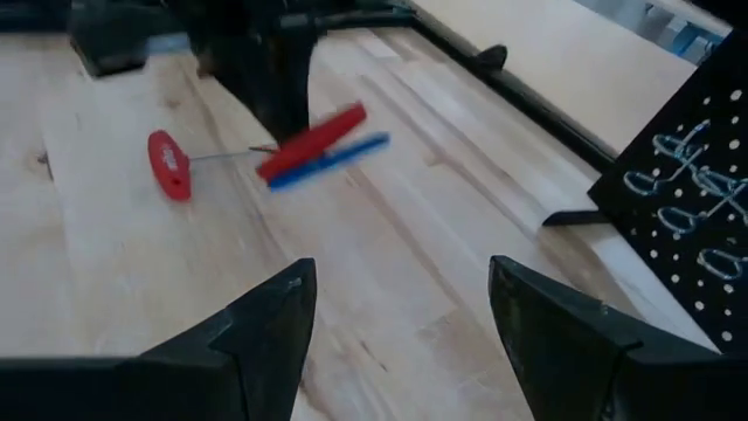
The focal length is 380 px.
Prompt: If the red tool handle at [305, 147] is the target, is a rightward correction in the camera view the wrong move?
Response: yes

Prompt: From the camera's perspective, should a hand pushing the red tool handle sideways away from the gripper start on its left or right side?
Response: right

